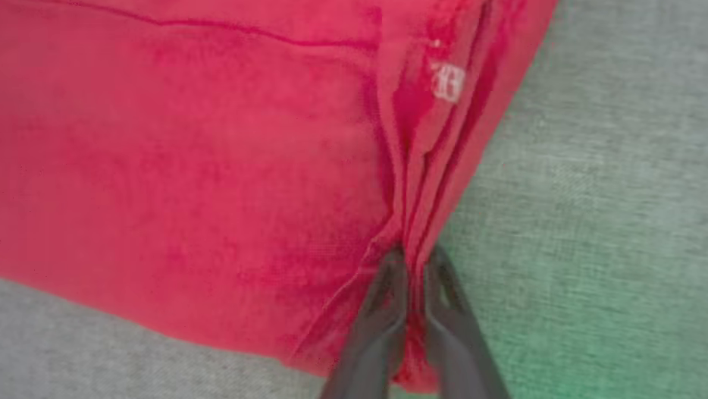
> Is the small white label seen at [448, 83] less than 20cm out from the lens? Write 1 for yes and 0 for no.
1
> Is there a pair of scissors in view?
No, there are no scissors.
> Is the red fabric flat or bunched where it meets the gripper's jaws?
Bunched
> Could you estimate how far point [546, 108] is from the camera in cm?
About 8.6cm.
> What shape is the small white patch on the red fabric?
The white patch is roughly rectangular.
